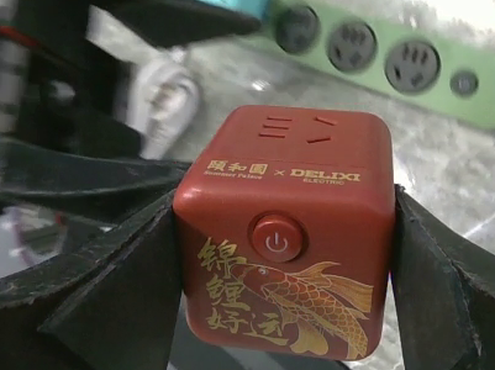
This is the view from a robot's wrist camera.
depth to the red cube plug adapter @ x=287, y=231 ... 11.8 cm.
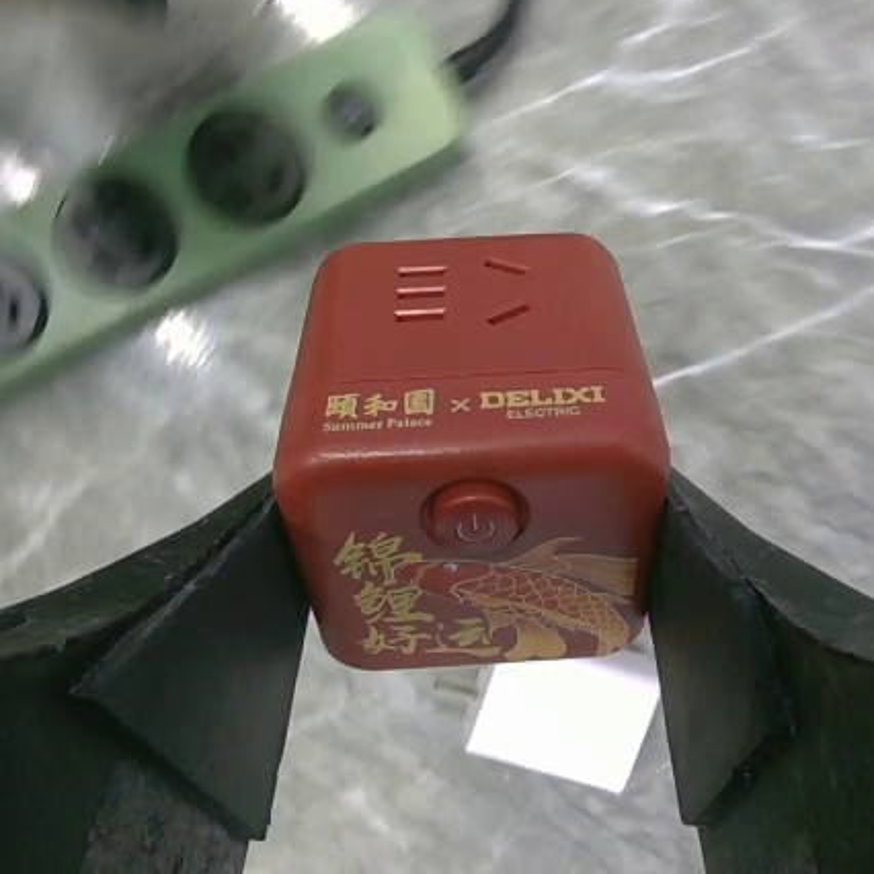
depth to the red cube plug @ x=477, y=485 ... 11.1 cm.
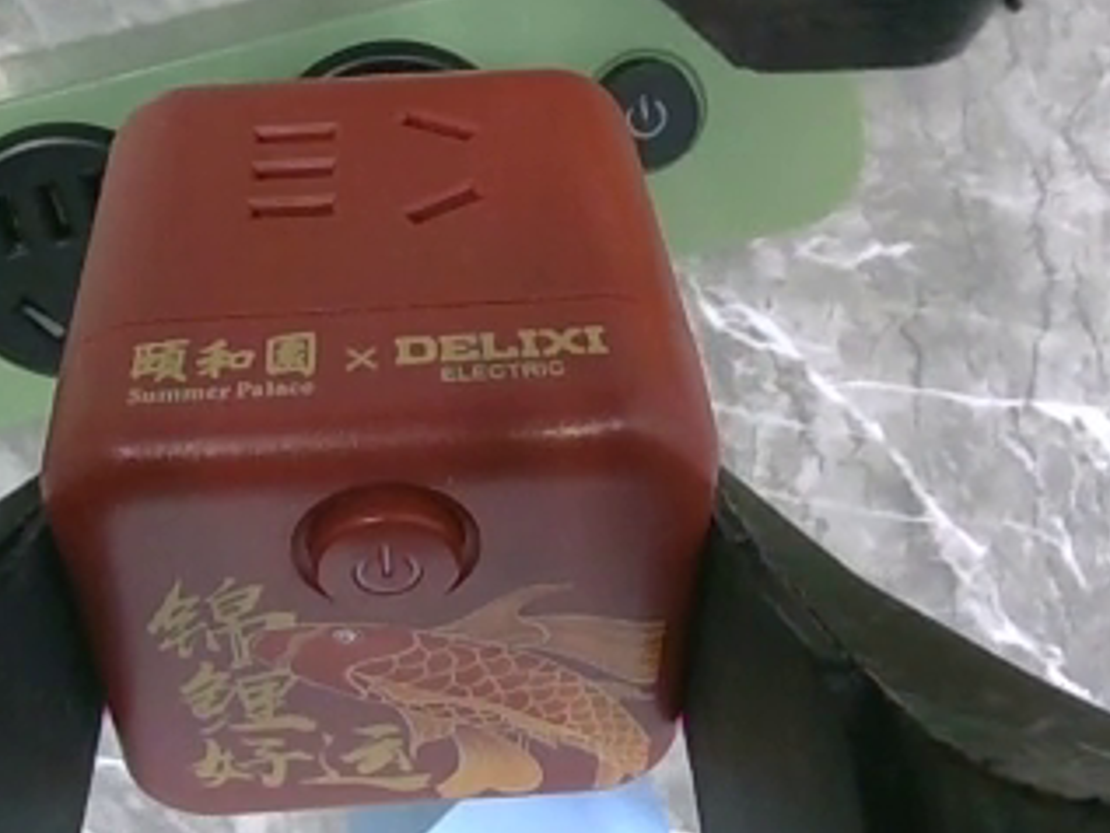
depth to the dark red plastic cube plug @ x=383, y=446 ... 11.0 cm.
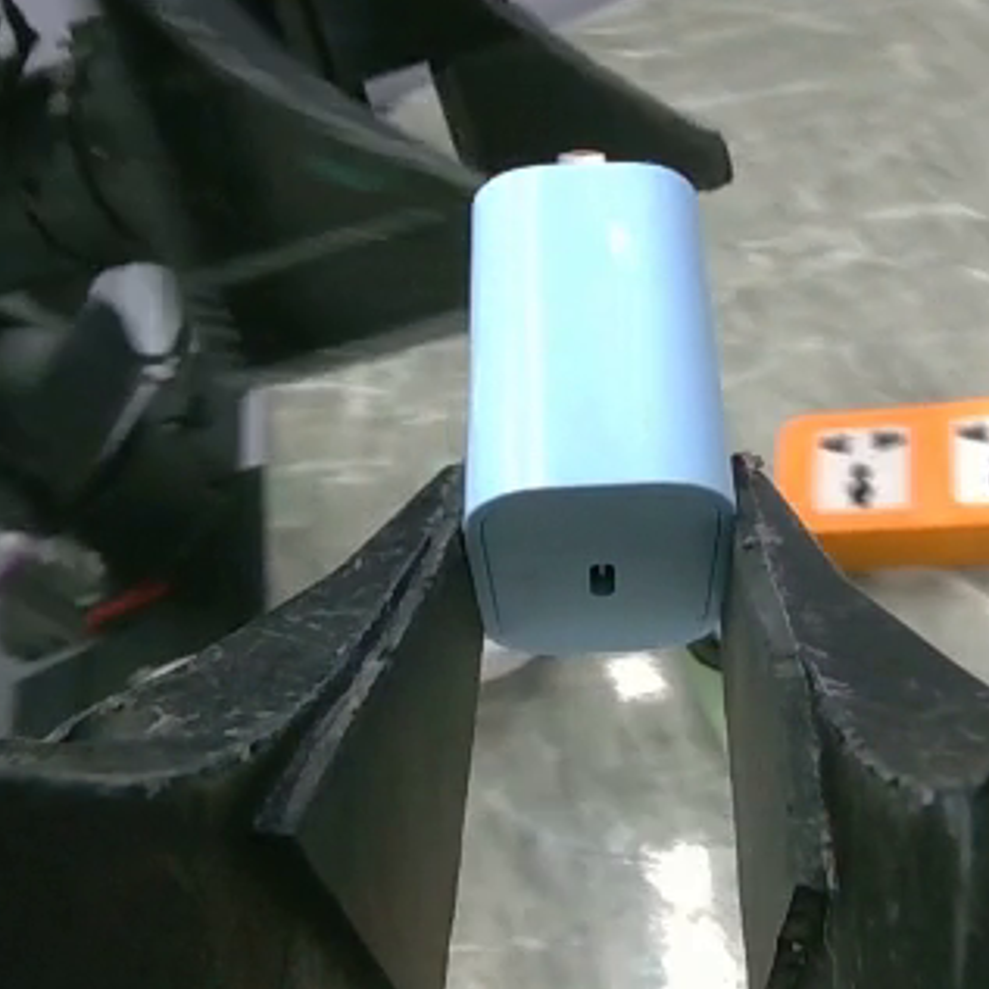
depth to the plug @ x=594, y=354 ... 12.5 cm.
